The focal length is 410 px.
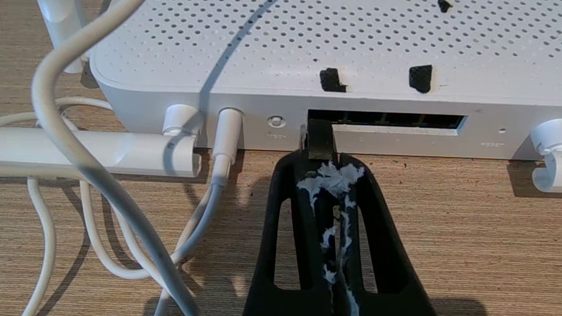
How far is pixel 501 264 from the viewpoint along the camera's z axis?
5.51 inches

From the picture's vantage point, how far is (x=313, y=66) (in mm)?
143

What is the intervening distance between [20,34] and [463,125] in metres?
0.213

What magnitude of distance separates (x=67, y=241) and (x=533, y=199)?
173 millimetres

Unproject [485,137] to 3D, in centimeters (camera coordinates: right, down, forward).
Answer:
(7.4, -0.8, 15.0)

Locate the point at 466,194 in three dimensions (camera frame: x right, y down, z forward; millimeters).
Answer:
(70, 14, 155)

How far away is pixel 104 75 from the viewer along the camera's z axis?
0.145 metres

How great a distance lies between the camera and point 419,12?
156 millimetres

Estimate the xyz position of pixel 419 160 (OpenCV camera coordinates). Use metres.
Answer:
(0.055, 0.001, 0.164)

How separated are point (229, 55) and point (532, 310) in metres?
0.133

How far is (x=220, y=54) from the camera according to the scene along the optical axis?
14.7 centimetres

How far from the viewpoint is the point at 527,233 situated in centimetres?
14.6

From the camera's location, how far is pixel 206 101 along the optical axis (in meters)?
0.144

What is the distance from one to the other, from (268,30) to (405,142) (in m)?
0.065

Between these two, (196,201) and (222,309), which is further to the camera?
(196,201)

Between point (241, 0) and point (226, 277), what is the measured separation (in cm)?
10.3

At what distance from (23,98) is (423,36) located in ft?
0.564

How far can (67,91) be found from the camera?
0.191 meters

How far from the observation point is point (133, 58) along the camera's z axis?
0.486 ft

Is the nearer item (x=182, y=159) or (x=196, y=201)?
(x=182, y=159)
